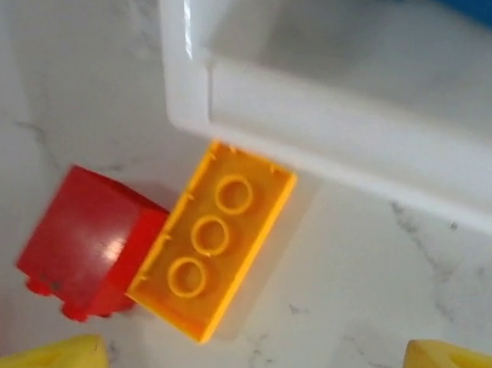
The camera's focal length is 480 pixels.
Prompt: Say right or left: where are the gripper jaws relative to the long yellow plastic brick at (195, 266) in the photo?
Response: Right.

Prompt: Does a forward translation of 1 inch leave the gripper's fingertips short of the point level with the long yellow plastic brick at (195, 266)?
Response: Yes.

